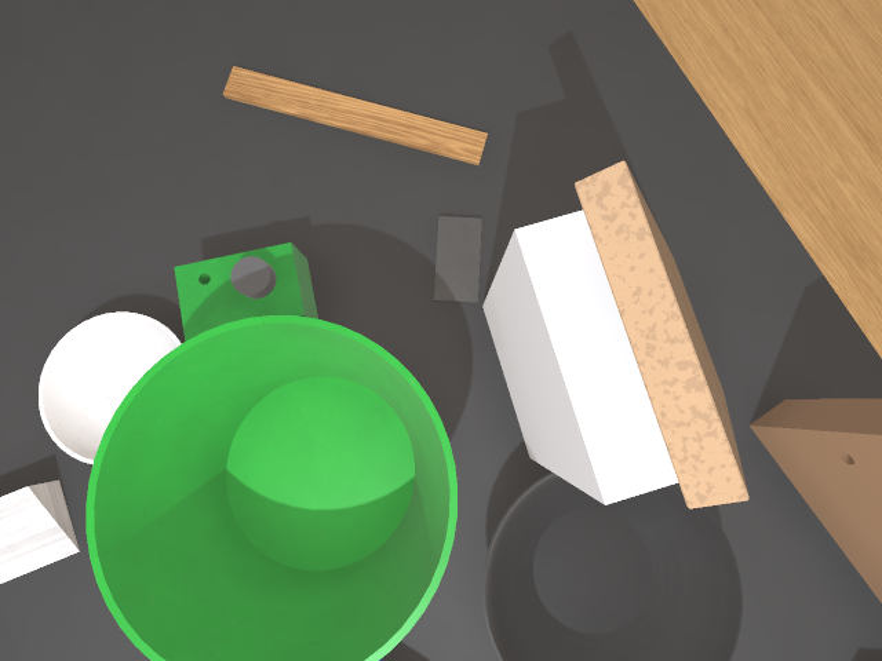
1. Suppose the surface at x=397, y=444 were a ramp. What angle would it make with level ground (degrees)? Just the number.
0
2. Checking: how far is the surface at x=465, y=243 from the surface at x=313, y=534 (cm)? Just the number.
24.0
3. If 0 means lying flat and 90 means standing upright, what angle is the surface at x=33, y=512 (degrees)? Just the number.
28
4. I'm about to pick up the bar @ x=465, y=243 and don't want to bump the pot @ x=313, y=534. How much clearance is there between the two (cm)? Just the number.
7.6
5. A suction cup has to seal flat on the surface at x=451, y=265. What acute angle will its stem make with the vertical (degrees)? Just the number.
0
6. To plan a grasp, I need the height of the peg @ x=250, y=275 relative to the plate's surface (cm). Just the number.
1.2
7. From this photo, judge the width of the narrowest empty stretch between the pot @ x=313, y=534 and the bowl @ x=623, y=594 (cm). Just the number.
4.2
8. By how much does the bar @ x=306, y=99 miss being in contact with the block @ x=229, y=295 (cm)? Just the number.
11.1
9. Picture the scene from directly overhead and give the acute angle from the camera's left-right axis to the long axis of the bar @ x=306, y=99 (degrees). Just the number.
16
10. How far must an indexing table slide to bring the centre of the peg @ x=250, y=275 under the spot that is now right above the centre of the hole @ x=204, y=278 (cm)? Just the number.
3.6
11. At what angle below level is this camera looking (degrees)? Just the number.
82
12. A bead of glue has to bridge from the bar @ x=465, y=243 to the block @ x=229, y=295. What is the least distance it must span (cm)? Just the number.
8.9
